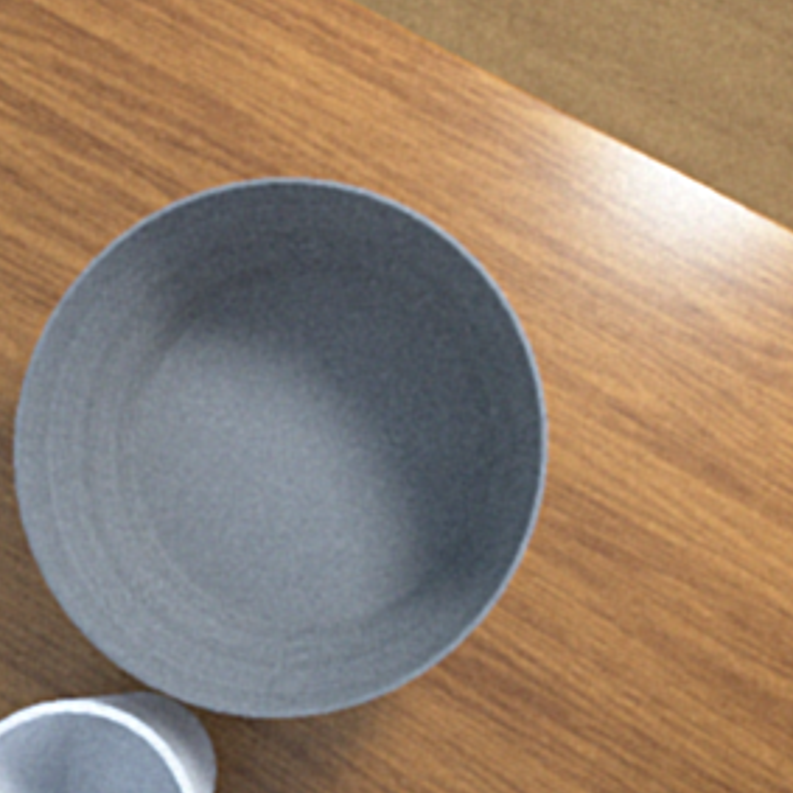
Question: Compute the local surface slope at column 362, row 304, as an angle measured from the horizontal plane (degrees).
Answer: 1 degree

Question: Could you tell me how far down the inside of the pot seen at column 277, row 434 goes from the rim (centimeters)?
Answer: 7.9 centimeters

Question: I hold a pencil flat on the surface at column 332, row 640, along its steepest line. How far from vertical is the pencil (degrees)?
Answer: 15 degrees

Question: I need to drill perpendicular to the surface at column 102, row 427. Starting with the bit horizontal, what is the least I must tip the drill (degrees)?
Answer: 14 degrees

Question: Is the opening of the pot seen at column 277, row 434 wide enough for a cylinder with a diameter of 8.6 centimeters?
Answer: Yep

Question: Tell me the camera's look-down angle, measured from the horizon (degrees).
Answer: 84 degrees

